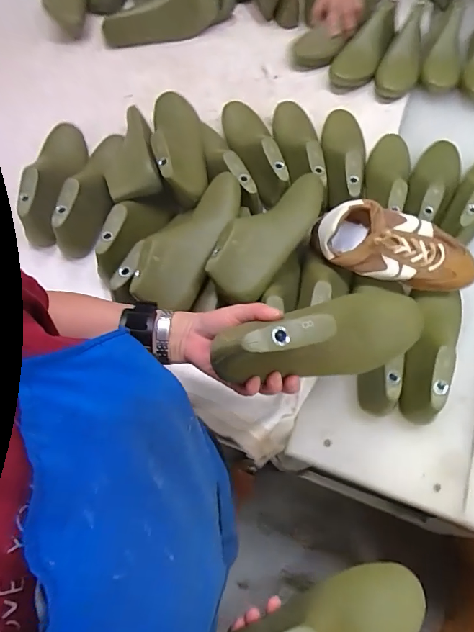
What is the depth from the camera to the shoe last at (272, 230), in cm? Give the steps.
Edges: (311, 173), (221, 295)
Real size across the line of sight ≈ 22.8 cm
Size in pixels = √((311 − 221)² + (295 − 173)²) = 152 px
Focal length ≈ 420 px
Distance = focal length × real size / size in pixels = 420 × 22.8 / 152 = 63.0 cm
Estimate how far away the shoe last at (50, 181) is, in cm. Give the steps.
Edges: (73, 124), (27, 240)
Real size across the line of sight ≈ 20.6 cm
Size in pixels = √((73 − 27)² + (240 − 124)²) = 125 px
Distance = focal length × real size / size in pixels = 420 × 20.6 / 125 = 69.2 cm
